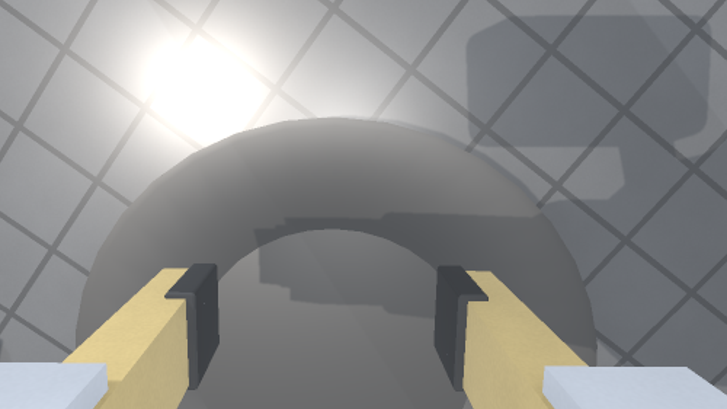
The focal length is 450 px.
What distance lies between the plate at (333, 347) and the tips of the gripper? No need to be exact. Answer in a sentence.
It's 7 centimetres.

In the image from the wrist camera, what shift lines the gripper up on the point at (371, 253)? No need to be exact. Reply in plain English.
Needs 2 centimetres to the right and 0 centimetres up to point at the point at (371, 253).

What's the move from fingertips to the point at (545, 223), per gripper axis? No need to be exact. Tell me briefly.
8 centimetres to the right, 2 centimetres up and 3 centimetres forward.

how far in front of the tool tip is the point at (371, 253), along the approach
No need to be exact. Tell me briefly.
5 centimetres in the pointing direction.

